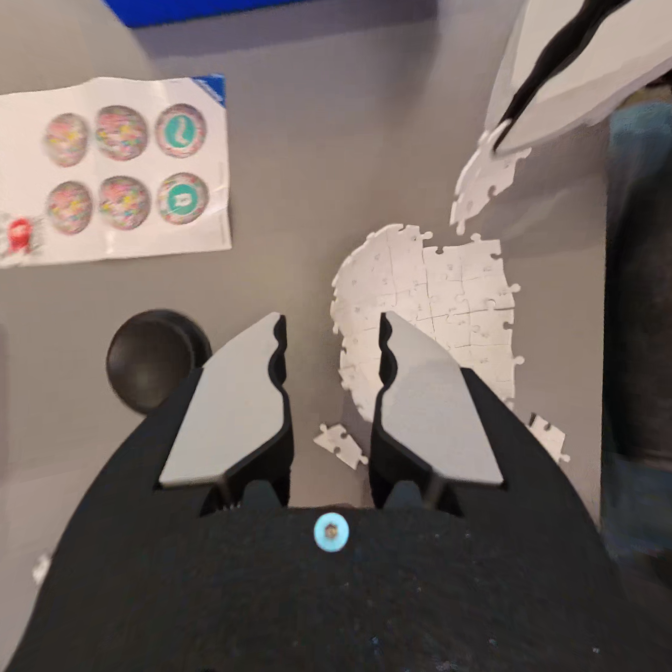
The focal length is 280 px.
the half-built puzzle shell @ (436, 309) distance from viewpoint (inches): 7.9
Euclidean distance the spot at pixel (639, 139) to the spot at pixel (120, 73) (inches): 19.7
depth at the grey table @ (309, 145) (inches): 9.3
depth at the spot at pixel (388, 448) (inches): 2.7
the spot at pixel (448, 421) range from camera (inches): 2.9
